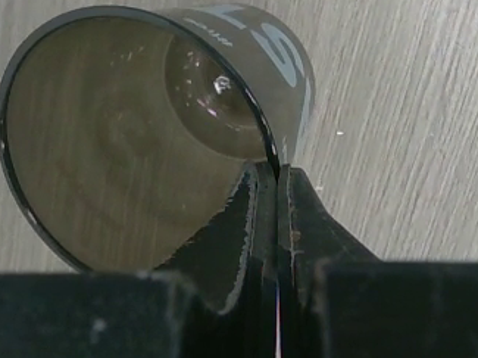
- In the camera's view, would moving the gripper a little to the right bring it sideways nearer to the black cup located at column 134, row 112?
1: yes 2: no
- 2
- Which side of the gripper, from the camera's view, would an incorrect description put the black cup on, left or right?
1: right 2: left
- 1
